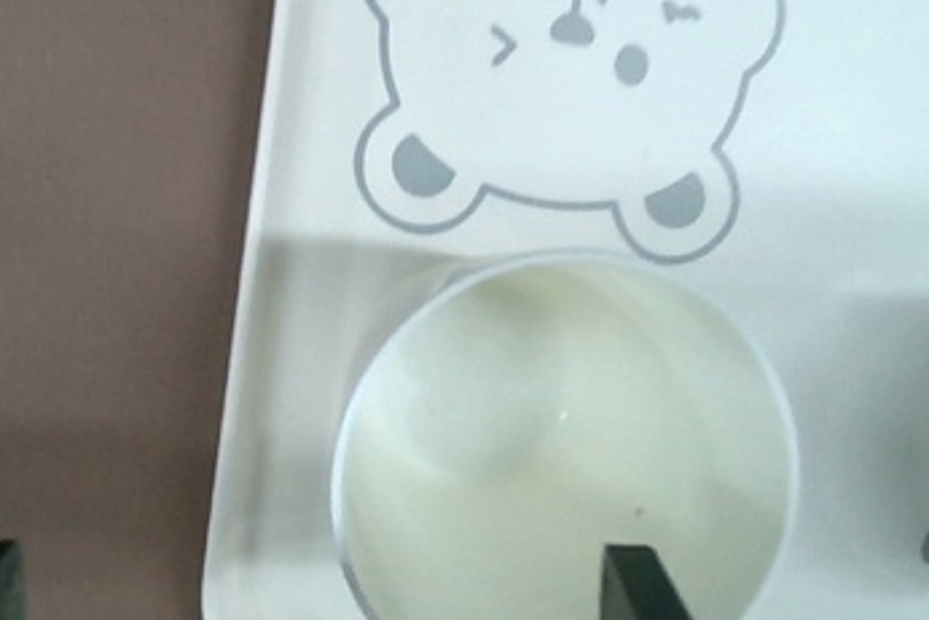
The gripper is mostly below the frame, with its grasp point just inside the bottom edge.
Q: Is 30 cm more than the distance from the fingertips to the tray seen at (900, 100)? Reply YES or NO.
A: YES.
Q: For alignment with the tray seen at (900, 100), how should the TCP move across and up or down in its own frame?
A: Right by 13.9 cm, up by 8.2 cm.
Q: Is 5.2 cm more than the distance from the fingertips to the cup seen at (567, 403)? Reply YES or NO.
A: NO.
